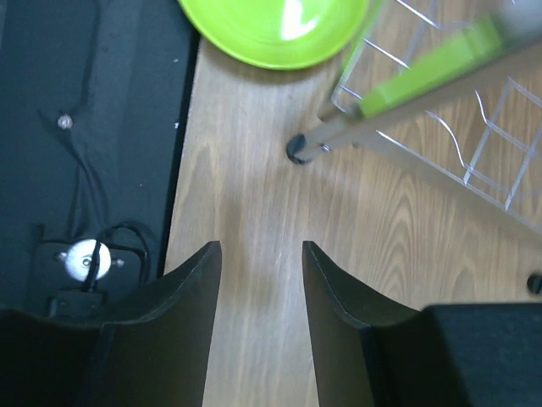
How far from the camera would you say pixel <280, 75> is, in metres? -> 0.262 m.
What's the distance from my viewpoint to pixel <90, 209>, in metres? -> 0.234 m.
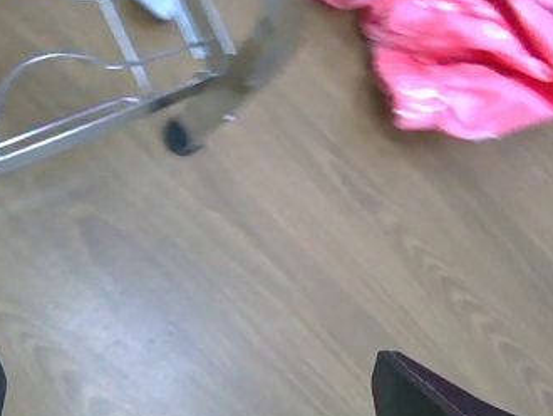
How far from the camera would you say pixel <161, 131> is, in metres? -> 0.392 m.
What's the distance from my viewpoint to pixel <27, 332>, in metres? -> 0.339 m.
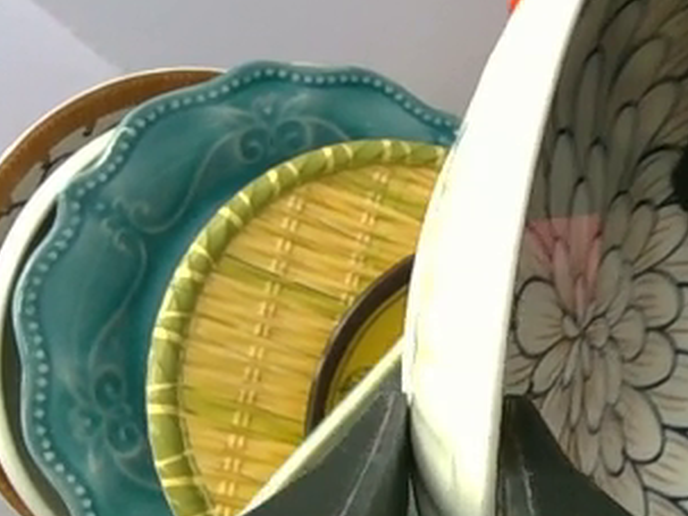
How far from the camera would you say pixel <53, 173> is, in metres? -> 0.314 m.
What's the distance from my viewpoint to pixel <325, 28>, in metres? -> 0.812 m.
